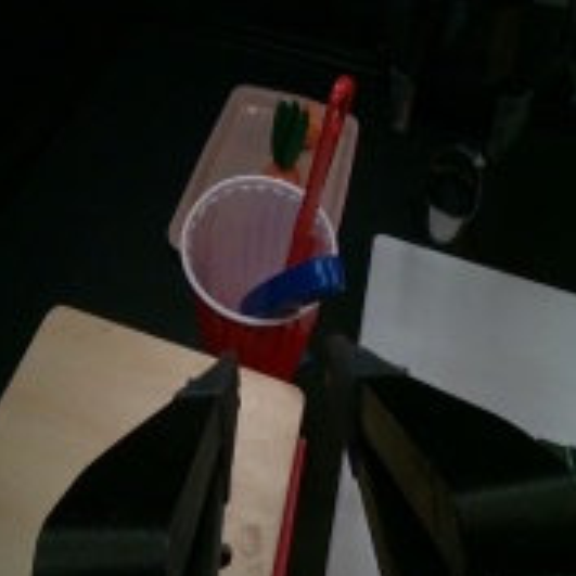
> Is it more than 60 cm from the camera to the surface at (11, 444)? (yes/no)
no
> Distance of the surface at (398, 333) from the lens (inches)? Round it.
~18 in
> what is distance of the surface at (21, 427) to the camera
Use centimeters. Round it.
~25 cm
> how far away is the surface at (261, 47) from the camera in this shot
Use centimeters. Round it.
~67 cm
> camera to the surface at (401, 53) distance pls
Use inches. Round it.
~11 in
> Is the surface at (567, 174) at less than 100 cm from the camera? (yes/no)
yes
